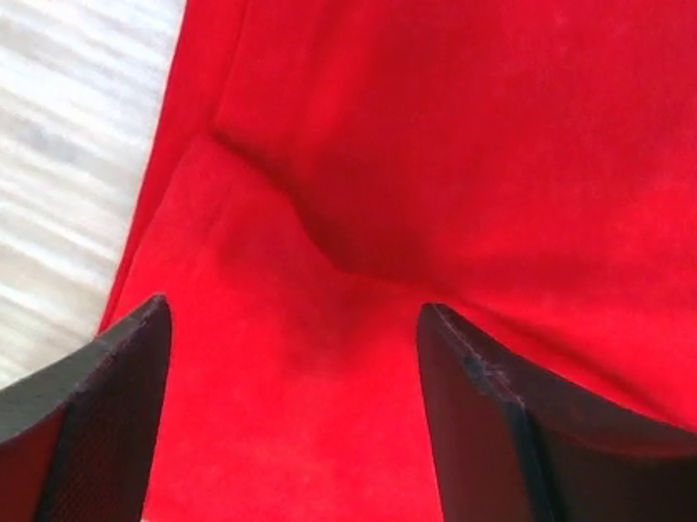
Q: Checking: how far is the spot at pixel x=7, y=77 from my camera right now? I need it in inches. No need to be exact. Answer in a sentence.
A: In camera coordinates, the spot at pixel x=7, y=77 has a depth of 6 in.
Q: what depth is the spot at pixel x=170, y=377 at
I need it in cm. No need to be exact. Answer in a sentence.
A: The distance between the lens and the spot at pixel x=170, y=377 is 19 cm.
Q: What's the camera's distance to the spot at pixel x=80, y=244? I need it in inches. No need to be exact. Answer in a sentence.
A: Relative to the camera, the spot at pixel x=80, y=244 sits at a depth of 7 in.
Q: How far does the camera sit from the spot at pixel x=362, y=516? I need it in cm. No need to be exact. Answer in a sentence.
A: The estimated depth of the spot at pixel x=362, y=516 from the camera is 21 cm.
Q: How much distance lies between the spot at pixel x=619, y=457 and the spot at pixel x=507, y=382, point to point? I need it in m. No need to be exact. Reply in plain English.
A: Straight-line distance, the spot at pixel x=619, y=457 to the spot at pixel x=507, y=382: 0.04 m.
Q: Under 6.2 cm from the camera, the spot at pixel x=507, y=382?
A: nope
